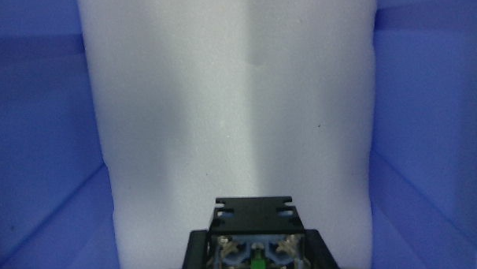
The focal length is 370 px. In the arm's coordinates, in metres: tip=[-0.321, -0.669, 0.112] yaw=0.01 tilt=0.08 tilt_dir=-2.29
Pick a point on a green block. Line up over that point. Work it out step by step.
Green block: pixel (256, 265)
Going straight down, the gripper lands at: (253, 251)
Error right in the picture ≈ 0.000 m
Error up in the picture ≈ 0.007 m, ignoring height (the point only appears below the landing spot because of the viewpoint)
Picture right, in the arm's axes = (cos(yaw), sin(yaw)) = (cos(0.01), sin(0.01)) = (1.000, 0.010)
Picture up, in the arm's axes = (-sin(yaw), cos(yaw)) = (-0.010, 1.000)
Move = error right * picture right + error up * picture up = 0.000 * (1.000, 0.010) + 0.007 * (-0.010, 1.000) = (0.000, 0.007) m
Target = tip + move = (-0.321, -0.669) + (0.000, 0.007) = (-0.321, -0.662) m
Distance to move = sqrt(0.000^2 + 0.007^2) = 0.007 m
Lined up already (within 0.02 m)? 0.007 < 0.02, so yes
